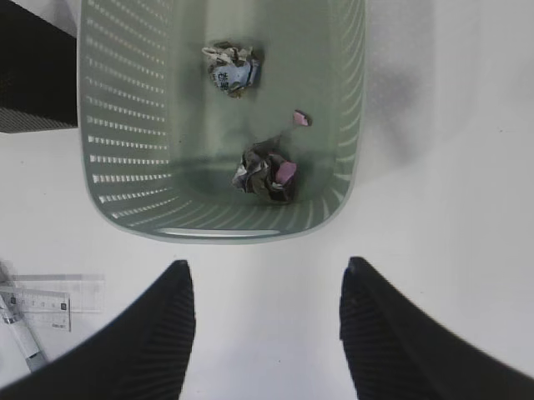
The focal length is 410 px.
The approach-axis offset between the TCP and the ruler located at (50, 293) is 0.16 metres.
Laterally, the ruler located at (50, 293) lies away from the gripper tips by 0.16 metres left.
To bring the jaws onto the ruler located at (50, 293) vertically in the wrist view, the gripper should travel 0.14 metres down.
